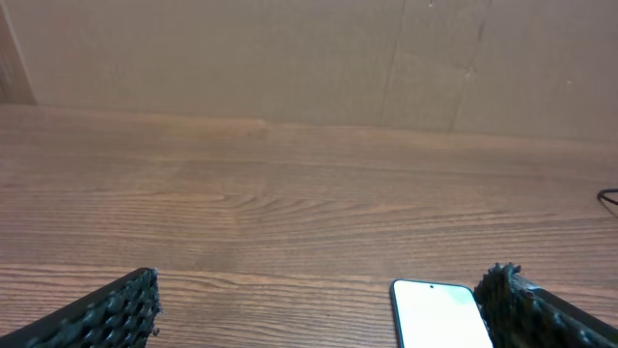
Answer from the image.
1. How far back from the lens is the spot at pixel (365, 48)? In centimeters, please. Reply in plain English.
Looks like 55.1 cm.
2. Do you think the spot at pixel (280, 201) or the spot at pixel (421, 44) is closer to the camera? Reply in plain English.
Looks like the spot at pixel (280, 201).
3. Camera-to-spot at pixel (23, 138) range? In centimeters, please. Reply in plain English.
It's roughly 48.3 cm from the lens.
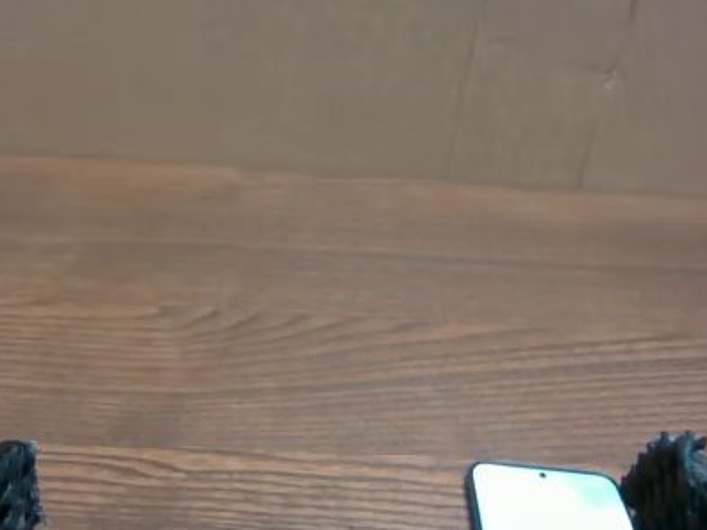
4. How far back from the lens is the spot at pixel (374, 6)? In centimeters, please. Reply in plain English.
Looks like 54.1 cm.
5. Do you think the spot at pixel (511, 195) or the spot at pixel (238, 311) is closer to the camera? Reply in plain English.
Looks like the spot at pixel (238, 311).
6. Camera-to-spot at pixel (59, 8) range? In centimeters, please. Reply in plain English.
It's roughly 51.8 cm from the lens.
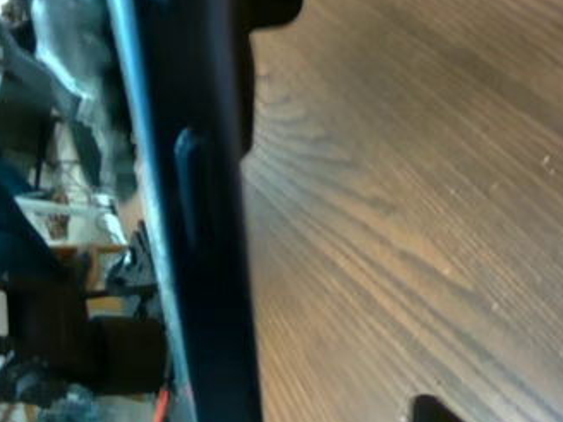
7. How far back from the lens is the spot at pixel (311, 287)? In centimeters, please. Reply in plain English.
Looks like 37.3 cm.
8. Do you think the spot at pixel (297, 93) or the spot at pixel (392, 354) is closer to the camera? Reply in plain English.
Looks like the spot at pixel (392, 354).
9. Camera-to-spot at pixel (43, 175) range? In centimeters, please. Reply in plain English.
It's roughly 345.6 cm from the lens.
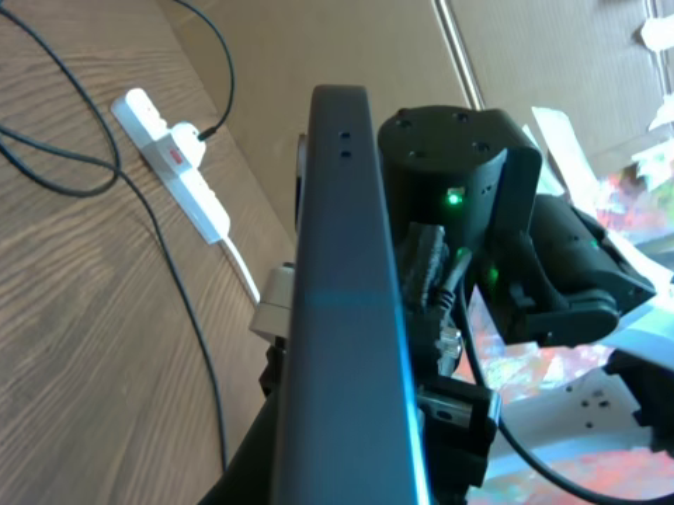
10. How far back from the lens is the spot at pixel (670, 100)? In centimeters, please. Reply in plain English.
Looks like 83.9 cm.
11. Do you think the spot at pixel (238, 159) or the spot at pixel (136, 164) is closer to the camera? Reply in plain English.
Looks like the spot at pixel (136, 164).
12. Camera-to-spot at pixel (42, 378) range? In centimeters, please. Reply in plain English.
It's roughly 28.1 cm from the lens.
